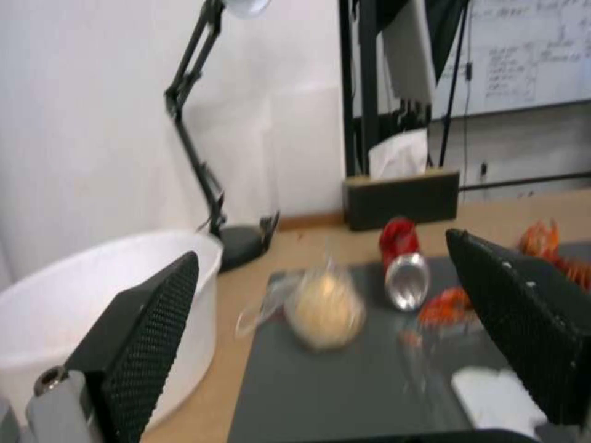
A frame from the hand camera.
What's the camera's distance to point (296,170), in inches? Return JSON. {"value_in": 27}
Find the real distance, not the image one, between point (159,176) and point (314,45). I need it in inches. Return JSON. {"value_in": 17}
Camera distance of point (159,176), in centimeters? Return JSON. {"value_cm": 74}
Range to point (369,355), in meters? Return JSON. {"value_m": 0.32}
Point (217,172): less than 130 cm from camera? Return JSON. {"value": true}
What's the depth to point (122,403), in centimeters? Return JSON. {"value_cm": 7}
